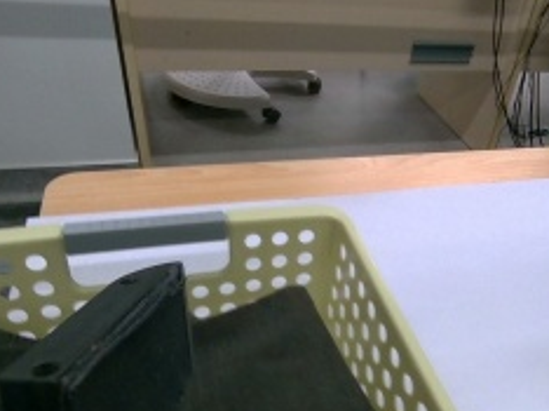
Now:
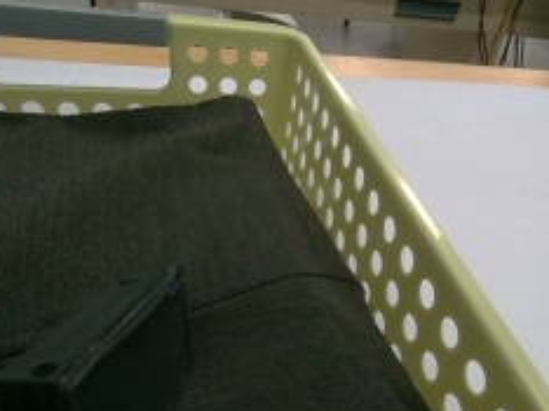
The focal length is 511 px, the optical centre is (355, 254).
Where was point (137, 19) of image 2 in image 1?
[201, 223]
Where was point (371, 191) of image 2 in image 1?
[420, 402]
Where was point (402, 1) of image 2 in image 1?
[417, 49]
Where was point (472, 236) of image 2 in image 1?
[507, 371]
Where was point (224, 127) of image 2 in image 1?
[284, 328]
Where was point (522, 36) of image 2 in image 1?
[536, 71]
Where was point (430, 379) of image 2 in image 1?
out of view
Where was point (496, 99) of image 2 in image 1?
[519, 199]
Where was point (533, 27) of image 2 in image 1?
[548, 62]
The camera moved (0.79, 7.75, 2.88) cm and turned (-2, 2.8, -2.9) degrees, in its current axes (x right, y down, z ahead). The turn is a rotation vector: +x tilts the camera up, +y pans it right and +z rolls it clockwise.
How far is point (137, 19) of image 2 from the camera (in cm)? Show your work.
In image 1: (201, 223)
Lens distortion: small
Without the rotation = (201, 223) rotated by (2, -2.8, 2.9) degrees = (175, 196)
Disparity in y = 196 - 19 = 177 px
Pixels from centre = 196 - 254 = -58 px
Depth = (focal length × move down - pixels from centre × move ahead) / disparity = (511 × 7.75 - (-58) × 2.88) / 177 = (3960.25 - (-167.04)) / 177 = 4127.29 / 177 = 23.3 cm
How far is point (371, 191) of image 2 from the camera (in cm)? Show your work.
In image 1: (420, 402)
Lens distortion: small
Without the rotation = (420, 402) rotated by (2, -2.8, 2.9) degrees = (387, 385)
Disparity in y = 385 - 191 = 194 px
Pixels from centre = 385 - 254 = 131 px
Depth = (focal length × move down - pixels from centre × move ahead) / disparity = (511 × 7.75 - 131 × 2.88) / 194 = (3960.25 - 377.28) / 194 = 3582.97 / 194 = 18.5 cm
